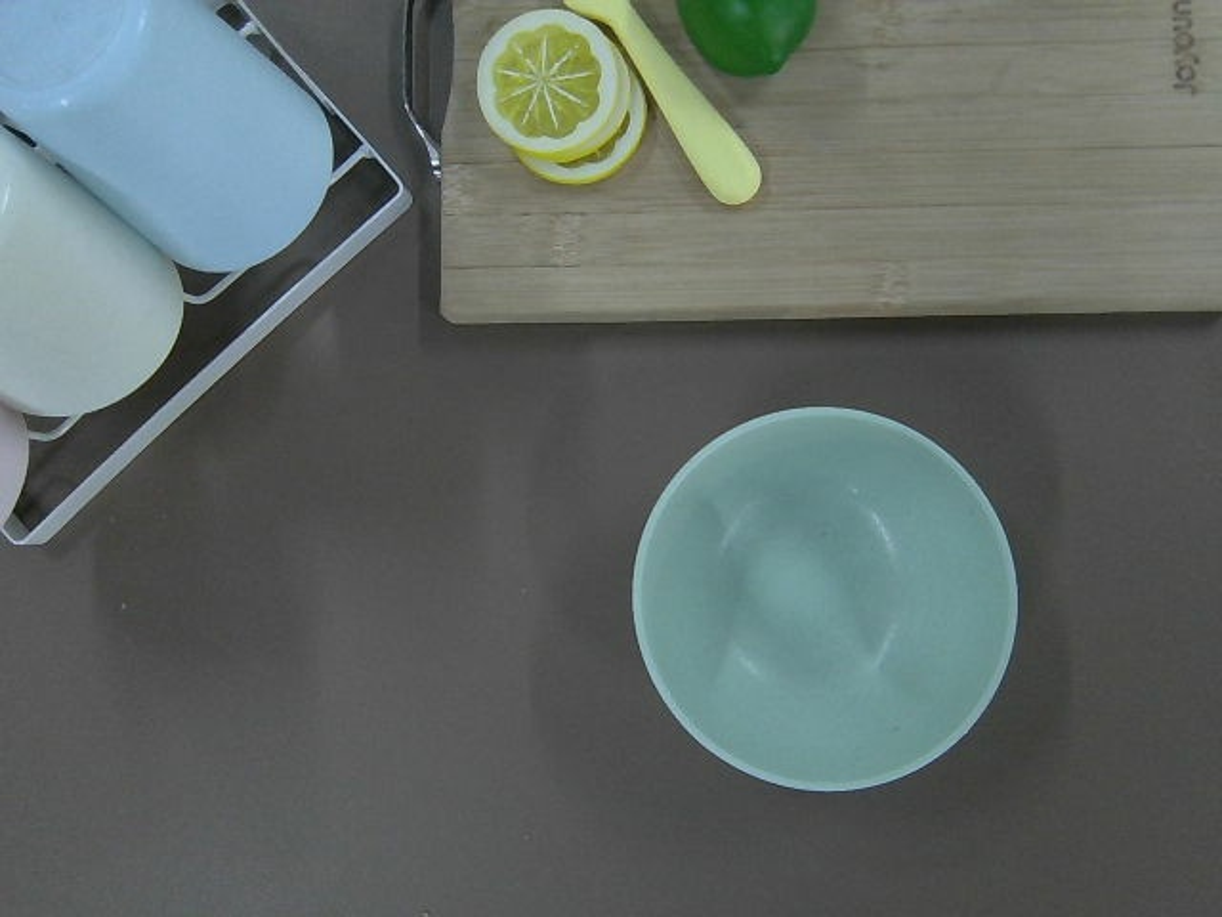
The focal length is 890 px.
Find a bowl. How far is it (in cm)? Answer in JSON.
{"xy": [825, 587], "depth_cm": 37.3}
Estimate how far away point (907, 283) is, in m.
0.367
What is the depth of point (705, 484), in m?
0.343
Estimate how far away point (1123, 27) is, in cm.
36.8
